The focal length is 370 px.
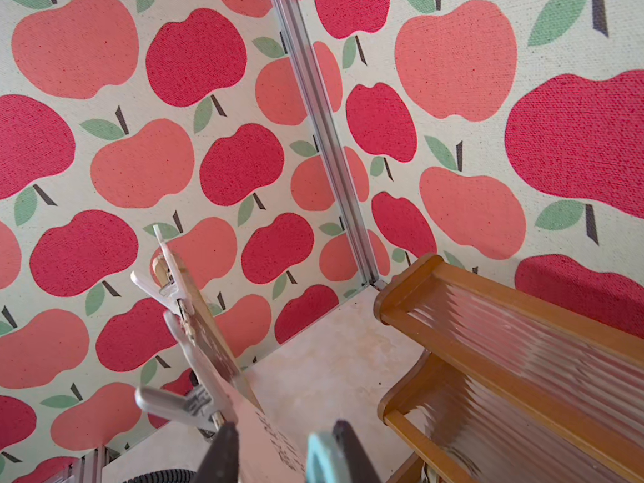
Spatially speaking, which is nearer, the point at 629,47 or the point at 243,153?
the point at 629,47

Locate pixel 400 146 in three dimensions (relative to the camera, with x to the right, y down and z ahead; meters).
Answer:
(0.129, -0.152, 0.656)

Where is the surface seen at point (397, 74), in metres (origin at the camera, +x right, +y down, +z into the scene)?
(0.111, -0.238, 0.579)

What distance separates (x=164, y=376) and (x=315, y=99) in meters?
0.664

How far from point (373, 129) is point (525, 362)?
0.459 m

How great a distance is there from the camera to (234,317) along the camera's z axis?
0.868 meters

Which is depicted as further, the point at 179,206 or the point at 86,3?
the point at 179,206

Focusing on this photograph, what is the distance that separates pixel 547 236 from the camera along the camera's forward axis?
0.498m

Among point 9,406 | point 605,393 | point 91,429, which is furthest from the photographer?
point 91,429

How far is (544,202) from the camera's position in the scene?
1.572 feet

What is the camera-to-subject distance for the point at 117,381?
0.776 m

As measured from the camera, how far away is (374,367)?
0.758 m

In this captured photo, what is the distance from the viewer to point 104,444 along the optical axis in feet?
2.649

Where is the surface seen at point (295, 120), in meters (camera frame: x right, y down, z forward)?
(-0.062, -0.242, 0.791)

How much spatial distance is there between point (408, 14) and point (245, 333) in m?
0.696

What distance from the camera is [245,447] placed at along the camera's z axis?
0.200m

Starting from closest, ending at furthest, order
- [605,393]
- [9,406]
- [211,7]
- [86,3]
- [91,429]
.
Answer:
[605,393]
[86,3]
[211,7]
[9,406]
[91,429]

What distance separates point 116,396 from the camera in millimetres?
786

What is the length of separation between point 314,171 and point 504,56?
0.477m

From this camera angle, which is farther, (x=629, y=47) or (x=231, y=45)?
(x=231, y=45)

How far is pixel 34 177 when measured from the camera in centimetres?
58.4

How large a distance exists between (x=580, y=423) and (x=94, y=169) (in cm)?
72.3

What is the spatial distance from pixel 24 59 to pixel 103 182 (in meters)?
0.210
